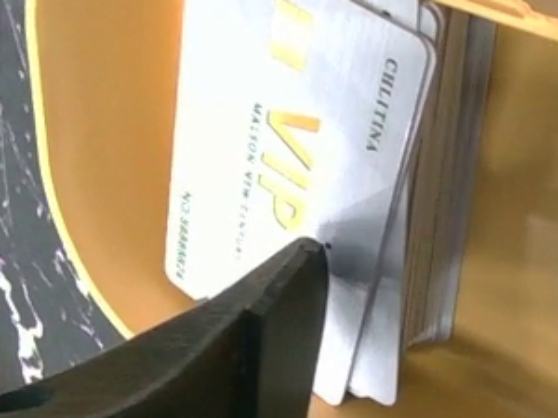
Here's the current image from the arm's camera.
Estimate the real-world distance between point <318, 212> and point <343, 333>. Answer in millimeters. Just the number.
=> 25
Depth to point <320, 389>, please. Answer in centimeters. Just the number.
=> 16.9
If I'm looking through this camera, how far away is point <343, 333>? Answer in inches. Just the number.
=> 6.3
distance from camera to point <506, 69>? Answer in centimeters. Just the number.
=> 14.4
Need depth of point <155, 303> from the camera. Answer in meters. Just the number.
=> 0.193
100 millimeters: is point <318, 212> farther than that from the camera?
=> yes
